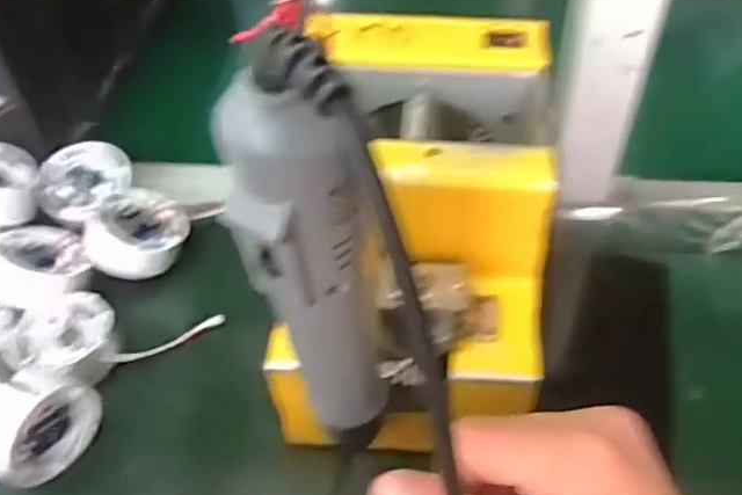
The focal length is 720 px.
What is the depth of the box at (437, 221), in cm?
35.3
